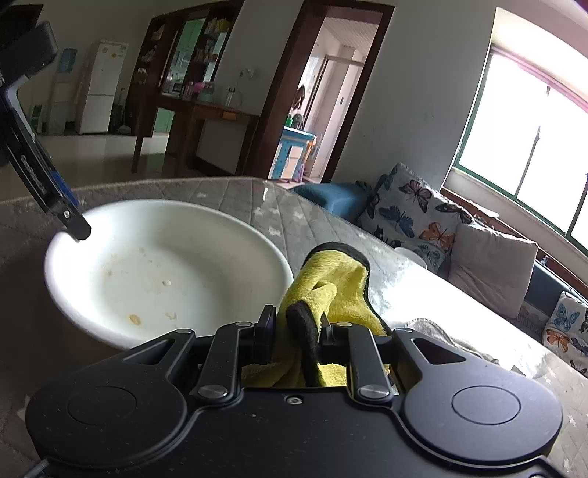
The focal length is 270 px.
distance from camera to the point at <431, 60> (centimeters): 144
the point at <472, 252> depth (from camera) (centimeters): 133
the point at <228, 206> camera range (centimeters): 46
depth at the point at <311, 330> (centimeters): 10
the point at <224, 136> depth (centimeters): 245
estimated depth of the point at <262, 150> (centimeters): 236
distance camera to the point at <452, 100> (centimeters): 145
